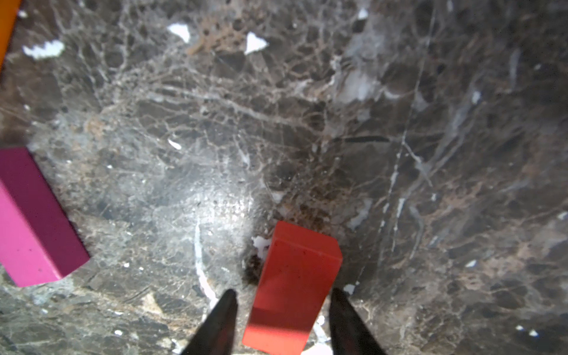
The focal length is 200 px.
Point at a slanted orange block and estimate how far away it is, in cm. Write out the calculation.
Location: (304, 259)
Opposite edges: (259, 282), (323, 302)
Span in pixels = √((323 - 259)² + (302 - 282)²) = 67 px
True span ≈ 2.9 cm
Distance = focal length × true span / span in pixels = 200 × 2.9 / 67 = 8.7 cm
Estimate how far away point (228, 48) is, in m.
0.07
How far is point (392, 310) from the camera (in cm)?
10.4
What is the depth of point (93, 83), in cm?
8.3
